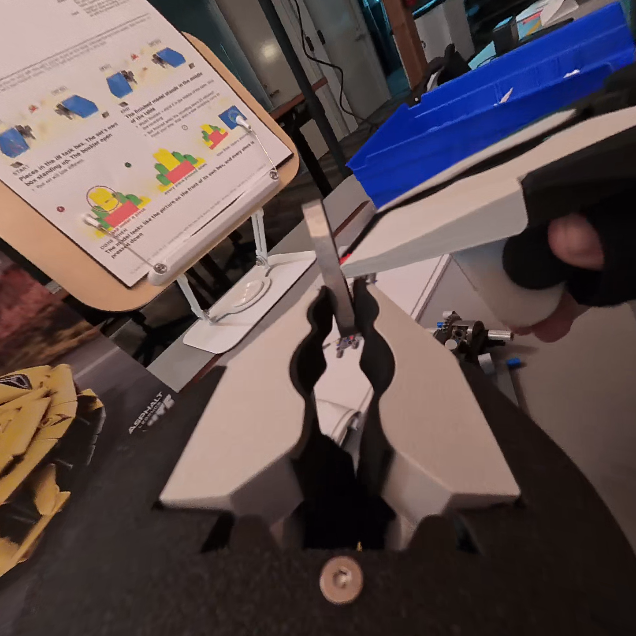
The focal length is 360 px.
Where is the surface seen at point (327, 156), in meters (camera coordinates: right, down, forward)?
(0.155, -2.029, 4.561)

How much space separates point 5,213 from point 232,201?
0.725ft

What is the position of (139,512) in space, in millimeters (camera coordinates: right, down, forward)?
(-30, 34, 63)

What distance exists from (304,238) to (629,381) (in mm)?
554

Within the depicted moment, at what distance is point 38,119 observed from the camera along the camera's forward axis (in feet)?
1.349

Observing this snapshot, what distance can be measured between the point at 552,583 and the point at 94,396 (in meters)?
0.398

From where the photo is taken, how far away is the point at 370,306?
0.122 meters

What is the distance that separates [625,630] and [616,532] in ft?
0.050

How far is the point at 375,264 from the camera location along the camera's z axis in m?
0.124

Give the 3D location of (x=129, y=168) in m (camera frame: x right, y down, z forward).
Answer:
(-0.211, -0.170, 0.434)

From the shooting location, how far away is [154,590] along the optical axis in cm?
4.9

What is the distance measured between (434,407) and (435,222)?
0.059 meters

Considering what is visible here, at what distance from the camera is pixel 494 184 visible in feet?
0.324

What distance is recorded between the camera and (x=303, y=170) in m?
4.529

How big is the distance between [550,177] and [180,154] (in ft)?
1.514

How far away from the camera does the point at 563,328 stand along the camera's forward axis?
0.461ft

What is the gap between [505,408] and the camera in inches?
3.08

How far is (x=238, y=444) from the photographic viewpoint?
0.075 m
